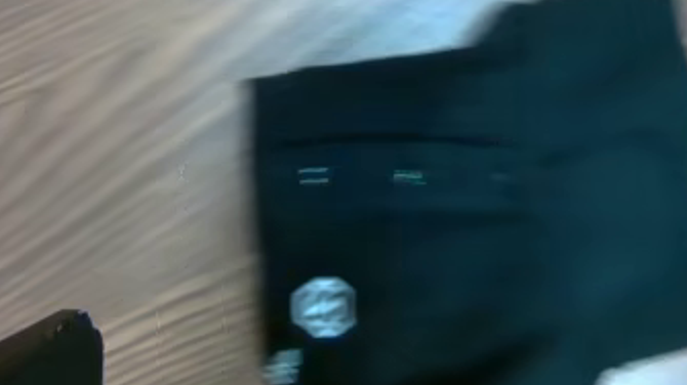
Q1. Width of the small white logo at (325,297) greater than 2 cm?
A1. Yep

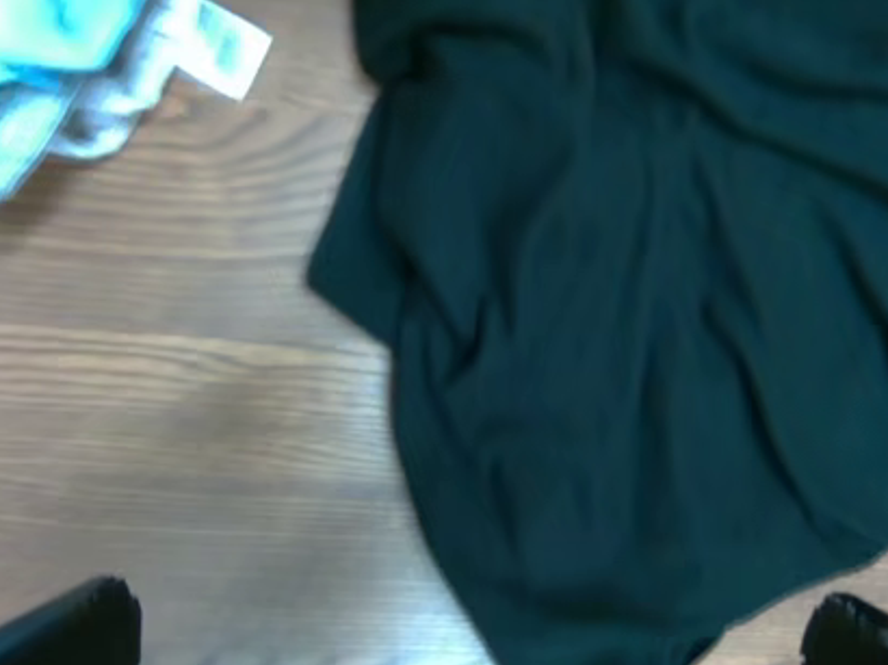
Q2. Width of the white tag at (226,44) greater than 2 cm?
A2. Yep

